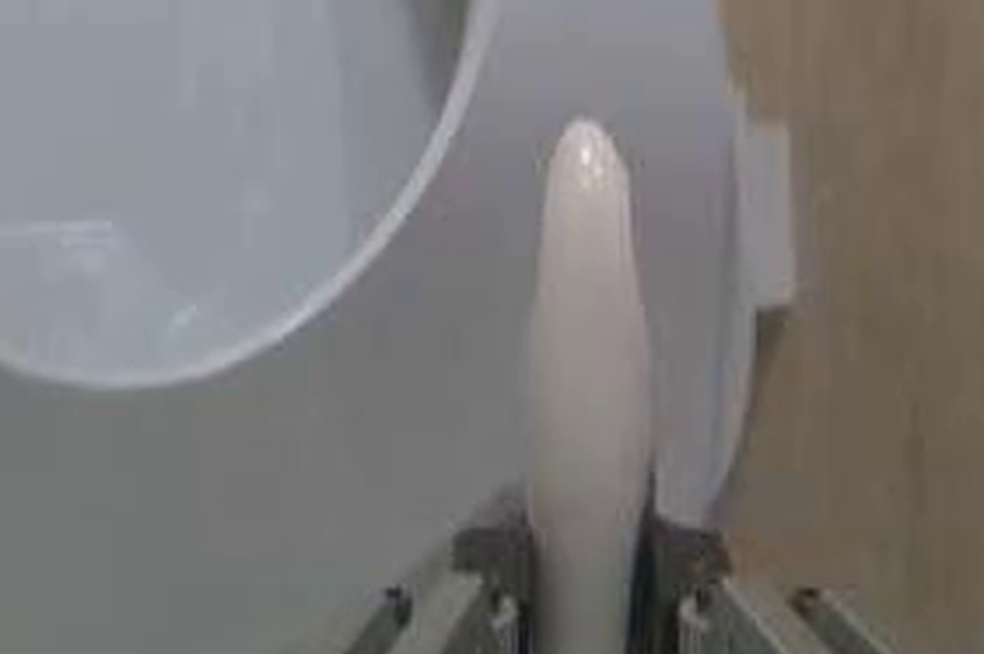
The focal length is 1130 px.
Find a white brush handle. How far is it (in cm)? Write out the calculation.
Pixel: (590, 330)
Endpoints: (530, 407), (649, 407)
Size in pixels = 649 - 530 = 119 px
Actual size ≈ 2.0 cm
Distance from the camera = focal length · actual size / size in pixels = 1130 · 2.0 / 119 = 19.0 cm
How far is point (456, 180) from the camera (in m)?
0.30
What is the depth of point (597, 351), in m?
0.19
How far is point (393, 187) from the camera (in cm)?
37.9
